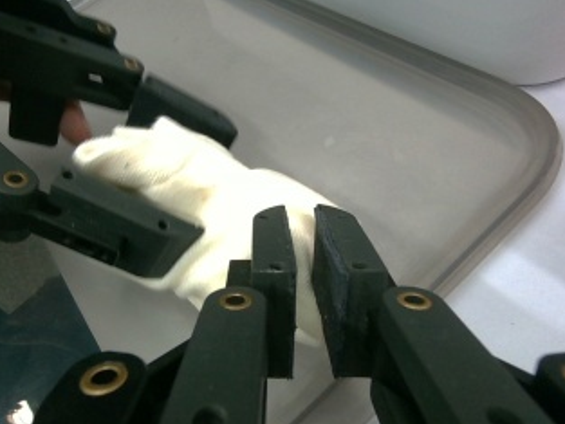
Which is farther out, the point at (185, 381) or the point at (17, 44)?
The point at (17, 44)
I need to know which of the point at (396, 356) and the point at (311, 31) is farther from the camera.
The point at (311, 31)
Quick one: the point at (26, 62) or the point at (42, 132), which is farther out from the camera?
The point at (42, 132)
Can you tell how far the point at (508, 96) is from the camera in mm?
About 153 millimetres
